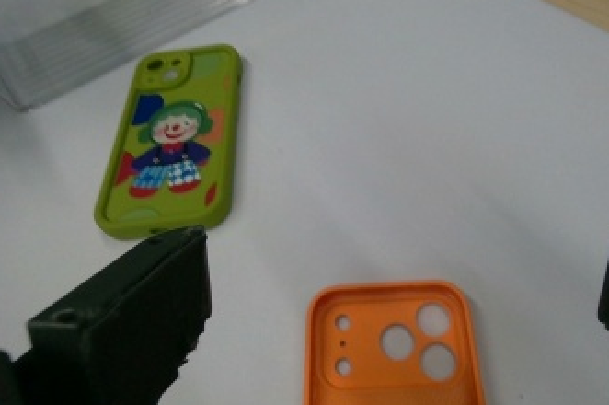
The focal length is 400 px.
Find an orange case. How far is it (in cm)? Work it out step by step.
Pixel: (374, 391)
Opposite edges: (306, 355), (475, 355)
Apparent span = 475 - 306 = 169 px
Actual span ≈ 7.6 cm
Distance from the camera = focal length · actual span / apparent span = 400 · 7.6 / 169 = 18.0 cm
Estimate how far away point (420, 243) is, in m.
0.21
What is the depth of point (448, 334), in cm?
18.6
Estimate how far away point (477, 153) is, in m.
0.24
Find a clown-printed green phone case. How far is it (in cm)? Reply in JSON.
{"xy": [168, 185], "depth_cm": 23.2}
